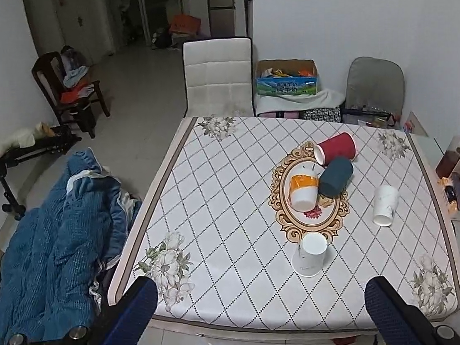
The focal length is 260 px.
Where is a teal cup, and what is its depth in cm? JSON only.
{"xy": [336, 177], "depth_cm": 62.3}
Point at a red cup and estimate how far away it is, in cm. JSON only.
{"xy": [336, 147], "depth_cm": 68.2}
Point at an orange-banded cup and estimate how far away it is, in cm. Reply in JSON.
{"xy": [303, 191], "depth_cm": 58.8}
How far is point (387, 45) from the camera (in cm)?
115.9
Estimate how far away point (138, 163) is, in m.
1.757
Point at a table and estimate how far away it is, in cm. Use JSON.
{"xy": [216, 212], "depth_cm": 62.6}
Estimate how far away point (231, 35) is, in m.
3.355
